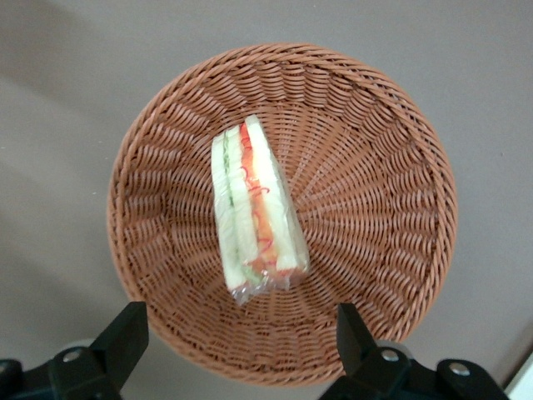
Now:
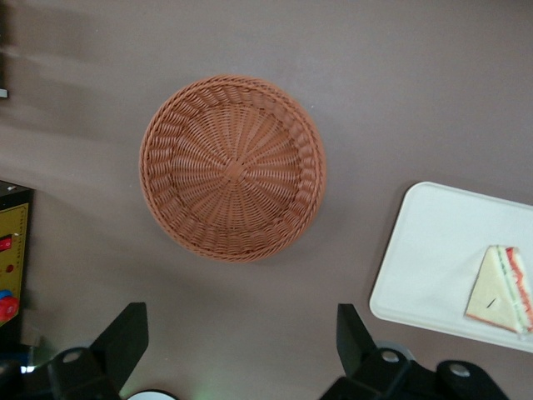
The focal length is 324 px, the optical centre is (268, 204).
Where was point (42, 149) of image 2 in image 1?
out of view
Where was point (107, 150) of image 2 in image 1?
[73, 124]
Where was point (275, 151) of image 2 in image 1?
[356, 205]
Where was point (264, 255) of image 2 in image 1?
[291, 384]
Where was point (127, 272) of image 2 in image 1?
[46, 330]
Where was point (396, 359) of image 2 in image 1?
on the gripper
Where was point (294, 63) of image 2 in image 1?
[428, 70]
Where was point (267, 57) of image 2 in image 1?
[387, 48]
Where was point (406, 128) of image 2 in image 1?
out of view
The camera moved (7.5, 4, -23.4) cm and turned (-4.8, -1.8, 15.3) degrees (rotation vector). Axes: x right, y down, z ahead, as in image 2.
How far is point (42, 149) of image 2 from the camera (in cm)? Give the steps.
Same point in image 1: out of view, so can't triangulate
Depth ≈ 56.2 cm
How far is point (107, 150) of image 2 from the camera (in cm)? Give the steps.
Same point in image 1: (73, 124)
Lens distortion: small
Without the rotation = (73, 124) rotated by (4.8, 1.8, -15.3) degrees = (66, 150)
Disparity in x = 66 − 107 = -41 px
Pixels from centre = 66 − 268 = -202 px
Depth = (focal length × move right − pixels from centre × move ahead) ÷ disparity = (324 × 7.5 − (-202) × (-23.4)) ÷ (-41) = (2430 − 4726.8) ÷ (-41) = -2296.8 ÷ (-41) = 56.0 cm
